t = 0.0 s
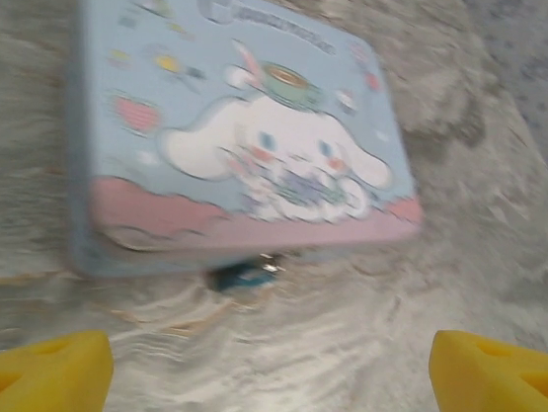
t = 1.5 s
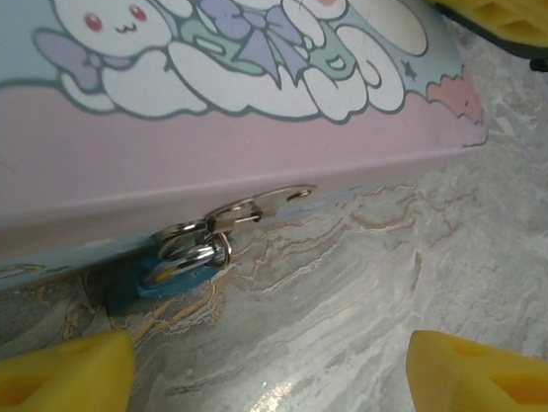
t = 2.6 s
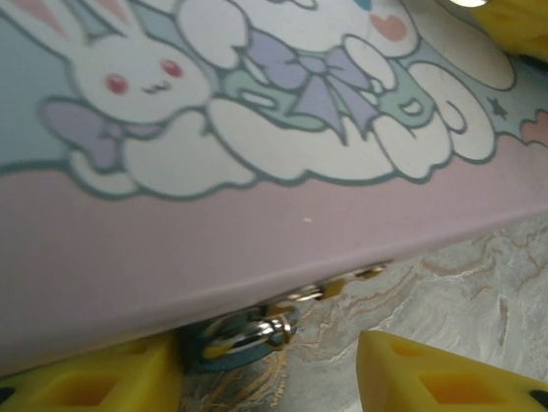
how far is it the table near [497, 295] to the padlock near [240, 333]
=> ~147 mm.
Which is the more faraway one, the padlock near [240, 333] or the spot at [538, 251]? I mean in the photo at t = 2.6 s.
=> The spot at [538, 251].
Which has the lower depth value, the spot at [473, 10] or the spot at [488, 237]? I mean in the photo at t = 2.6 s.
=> The spot at [473, 10].
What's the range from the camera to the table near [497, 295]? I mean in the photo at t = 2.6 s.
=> ~179 mm.
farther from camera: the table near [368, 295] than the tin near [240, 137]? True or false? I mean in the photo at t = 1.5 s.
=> True.
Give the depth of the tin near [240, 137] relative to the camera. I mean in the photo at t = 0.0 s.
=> ~160 mm.
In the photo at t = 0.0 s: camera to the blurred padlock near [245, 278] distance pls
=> ~197 mm.
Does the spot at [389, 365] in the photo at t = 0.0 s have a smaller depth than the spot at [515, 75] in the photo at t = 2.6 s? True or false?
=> False.
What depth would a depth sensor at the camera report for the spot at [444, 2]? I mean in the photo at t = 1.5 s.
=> ~110 mm.
